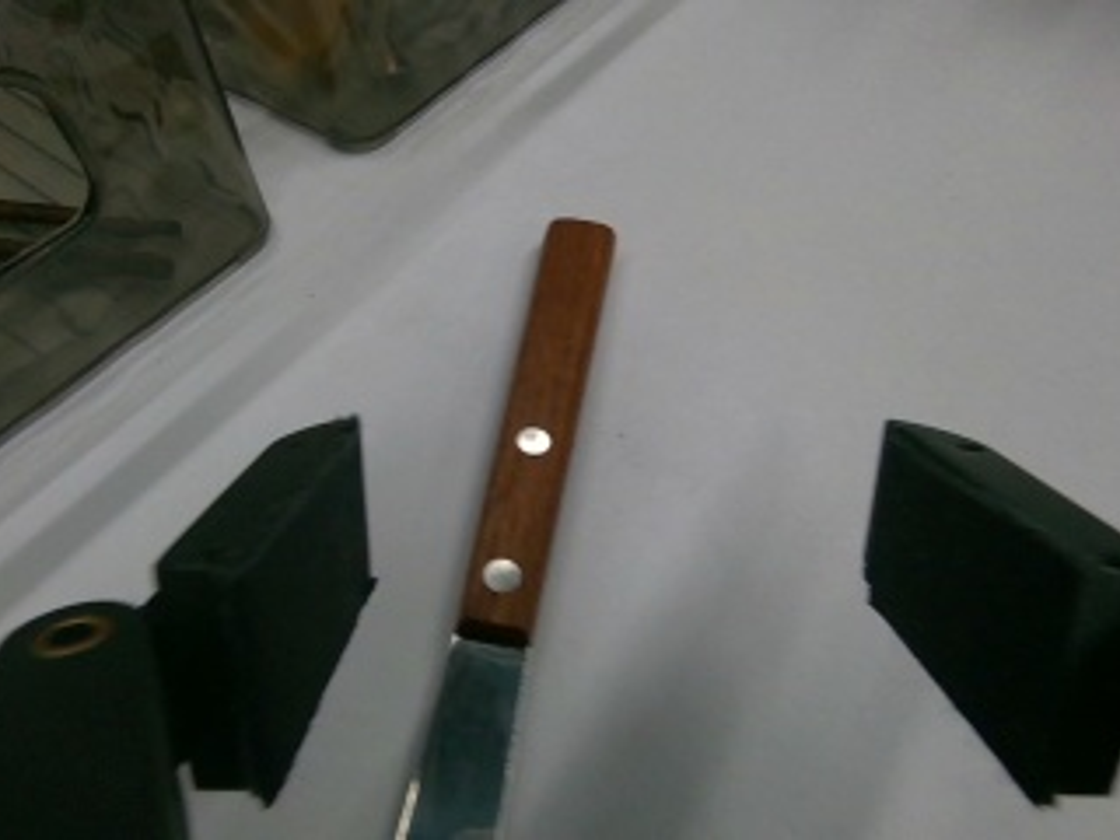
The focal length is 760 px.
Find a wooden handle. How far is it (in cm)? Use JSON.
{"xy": [540, 425], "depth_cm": 14.6}
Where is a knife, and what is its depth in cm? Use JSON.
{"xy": [453, 803], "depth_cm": 11.4}
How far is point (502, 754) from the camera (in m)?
0.117
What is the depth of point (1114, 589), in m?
0.063
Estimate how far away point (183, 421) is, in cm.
15.6
